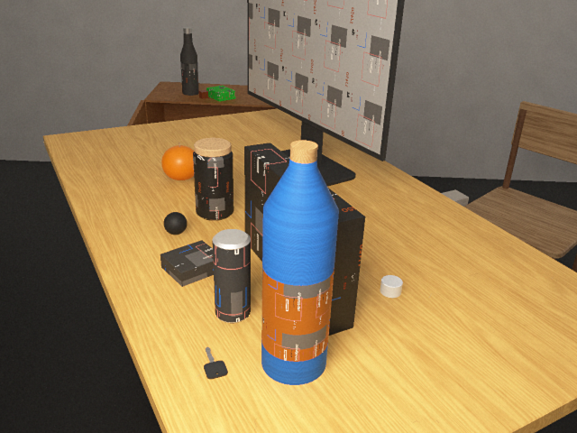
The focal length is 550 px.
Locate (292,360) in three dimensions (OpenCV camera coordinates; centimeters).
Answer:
(0.5, 18.0, 69.4)

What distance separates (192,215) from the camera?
111.7cm

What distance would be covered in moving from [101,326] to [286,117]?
3.869 ft

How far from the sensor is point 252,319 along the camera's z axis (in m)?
0.830

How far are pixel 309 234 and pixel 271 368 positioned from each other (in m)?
0.210

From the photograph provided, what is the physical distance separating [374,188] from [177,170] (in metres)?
0.442

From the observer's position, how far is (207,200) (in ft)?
3.520

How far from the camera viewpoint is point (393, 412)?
0.677m

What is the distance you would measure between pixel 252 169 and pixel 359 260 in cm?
26.8

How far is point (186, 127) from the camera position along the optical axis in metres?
1.582

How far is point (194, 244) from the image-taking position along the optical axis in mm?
964

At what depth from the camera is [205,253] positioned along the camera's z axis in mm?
939

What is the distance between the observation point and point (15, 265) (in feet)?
8.560

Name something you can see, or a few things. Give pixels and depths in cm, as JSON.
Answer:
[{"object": "bottle", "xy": [297, 271], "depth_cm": 63.2}, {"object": "monitor", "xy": [327, 69], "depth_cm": 116.9}, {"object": "can", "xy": [232, 275], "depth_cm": 77.7}, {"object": "ball", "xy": [175, 223], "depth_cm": 101.9}]

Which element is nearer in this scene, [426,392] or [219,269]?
[426,392]

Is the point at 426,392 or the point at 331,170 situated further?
the point at 331,170

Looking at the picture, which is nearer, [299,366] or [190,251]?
[299,366]

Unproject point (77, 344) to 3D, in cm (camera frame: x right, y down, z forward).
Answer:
(-80.5, 48.6, 214.7)
